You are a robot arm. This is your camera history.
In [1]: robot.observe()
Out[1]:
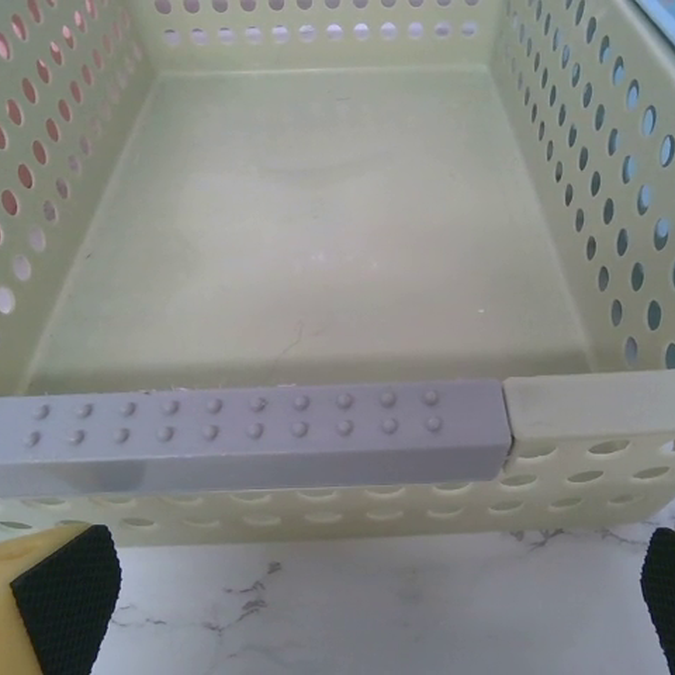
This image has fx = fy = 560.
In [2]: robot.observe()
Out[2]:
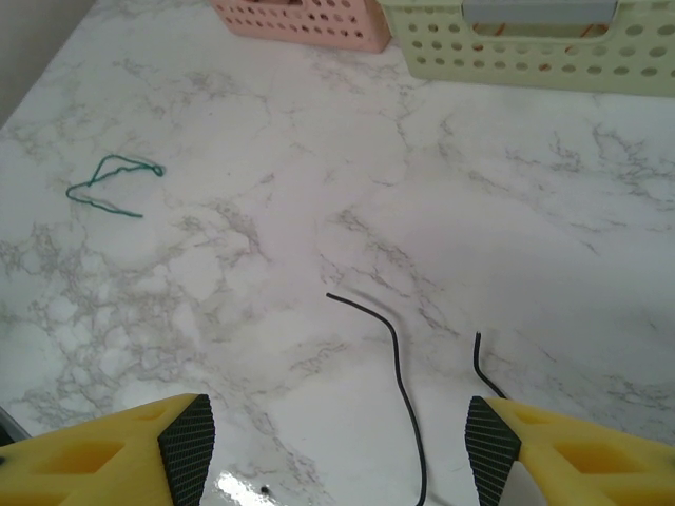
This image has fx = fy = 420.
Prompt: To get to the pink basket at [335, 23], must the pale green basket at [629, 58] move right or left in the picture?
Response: left

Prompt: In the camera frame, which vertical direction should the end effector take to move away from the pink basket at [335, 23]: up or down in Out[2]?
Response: down

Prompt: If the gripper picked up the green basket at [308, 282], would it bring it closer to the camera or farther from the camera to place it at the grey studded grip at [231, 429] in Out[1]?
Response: closer

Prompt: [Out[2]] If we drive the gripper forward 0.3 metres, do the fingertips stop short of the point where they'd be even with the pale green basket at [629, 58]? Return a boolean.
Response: False

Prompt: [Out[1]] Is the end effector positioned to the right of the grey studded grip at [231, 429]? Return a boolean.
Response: True

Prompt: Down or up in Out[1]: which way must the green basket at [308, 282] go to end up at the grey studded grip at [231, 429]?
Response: down

